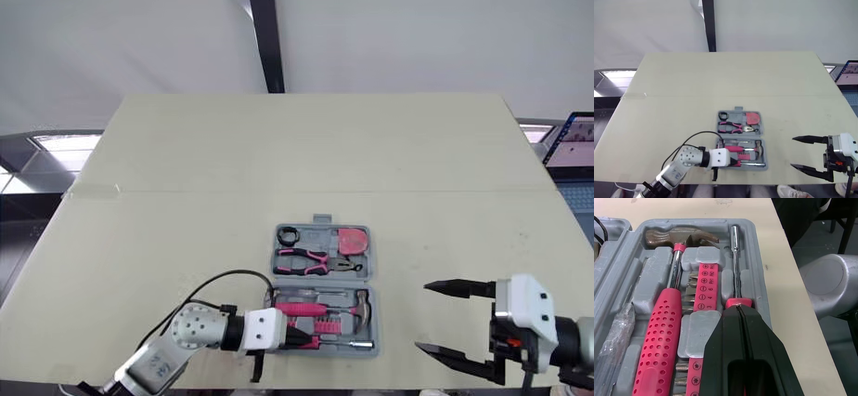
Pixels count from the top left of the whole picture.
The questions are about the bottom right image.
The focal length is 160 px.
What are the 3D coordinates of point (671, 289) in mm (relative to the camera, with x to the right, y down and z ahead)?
(-40, -6, 116)

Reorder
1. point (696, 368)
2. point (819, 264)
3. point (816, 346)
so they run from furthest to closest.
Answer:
point (819, 264)
point (816, 346)
point (696, 368)

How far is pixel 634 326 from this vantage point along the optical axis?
0.110 metres

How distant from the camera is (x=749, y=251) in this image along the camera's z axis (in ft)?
0.445

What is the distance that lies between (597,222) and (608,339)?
4.82 inches

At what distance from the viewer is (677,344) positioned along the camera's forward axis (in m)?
0.100

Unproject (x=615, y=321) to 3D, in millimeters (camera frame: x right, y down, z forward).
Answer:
(-73, 15, 105)

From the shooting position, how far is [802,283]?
141 millimetres

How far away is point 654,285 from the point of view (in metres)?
0.120

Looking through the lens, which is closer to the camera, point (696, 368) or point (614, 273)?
point (696, 368)

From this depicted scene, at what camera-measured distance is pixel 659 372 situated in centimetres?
8.9

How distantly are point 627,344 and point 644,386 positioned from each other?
31 millimetres

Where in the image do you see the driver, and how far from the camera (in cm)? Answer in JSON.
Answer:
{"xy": [735, 260], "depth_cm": 13.4}

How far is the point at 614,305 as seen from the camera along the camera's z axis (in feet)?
0.360

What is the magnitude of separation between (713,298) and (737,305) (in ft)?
0.061

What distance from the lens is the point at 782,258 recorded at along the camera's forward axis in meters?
0.157

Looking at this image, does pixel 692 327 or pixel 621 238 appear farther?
pixel 621 238

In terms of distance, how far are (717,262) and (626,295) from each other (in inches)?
2.85
